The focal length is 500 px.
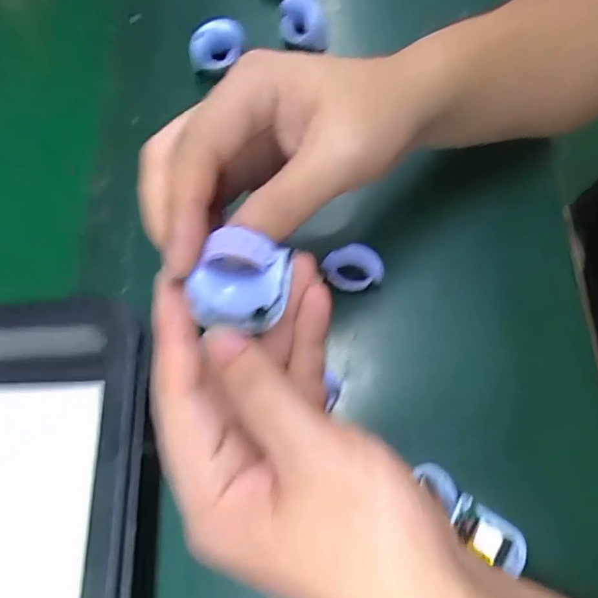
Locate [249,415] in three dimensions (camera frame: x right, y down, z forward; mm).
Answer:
(-18, 42, 180)

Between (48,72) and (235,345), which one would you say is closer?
(235,345)

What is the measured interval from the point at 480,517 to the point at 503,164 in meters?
0.241

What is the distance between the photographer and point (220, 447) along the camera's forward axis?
177mm

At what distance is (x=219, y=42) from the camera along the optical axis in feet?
1.250

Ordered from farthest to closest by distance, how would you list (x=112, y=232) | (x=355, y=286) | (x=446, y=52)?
1. (x=112, y=232)
2. (x=355, y=286)
3. (x=446, y=52)

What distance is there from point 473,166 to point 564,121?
0.204 feet

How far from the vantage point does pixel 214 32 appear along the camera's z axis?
37.5 centimetres

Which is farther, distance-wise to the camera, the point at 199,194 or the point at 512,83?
the point at 512,83

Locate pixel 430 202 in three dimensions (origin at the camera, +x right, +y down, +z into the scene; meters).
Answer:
(0.097, -0.071, 0.370)

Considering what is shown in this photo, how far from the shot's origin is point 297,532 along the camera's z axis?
0.163 meters

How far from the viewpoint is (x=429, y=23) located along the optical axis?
96.0 centimetres

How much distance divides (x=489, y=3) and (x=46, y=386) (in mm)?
1112

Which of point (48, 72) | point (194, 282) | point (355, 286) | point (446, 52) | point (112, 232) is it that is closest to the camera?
point (194, 282)

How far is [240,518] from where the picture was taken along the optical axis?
0.167 meters

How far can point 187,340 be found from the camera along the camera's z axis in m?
0.194

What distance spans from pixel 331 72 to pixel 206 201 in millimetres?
82

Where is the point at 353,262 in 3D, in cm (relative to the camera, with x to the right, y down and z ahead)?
(3.4, -2.3, 31.2)

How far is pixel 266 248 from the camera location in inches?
7.93

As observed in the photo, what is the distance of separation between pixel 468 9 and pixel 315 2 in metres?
0.764

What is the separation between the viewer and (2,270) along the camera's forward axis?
1192mm

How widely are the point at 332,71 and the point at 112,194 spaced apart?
0.682 feet

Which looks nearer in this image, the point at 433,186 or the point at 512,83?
the point at 512,83
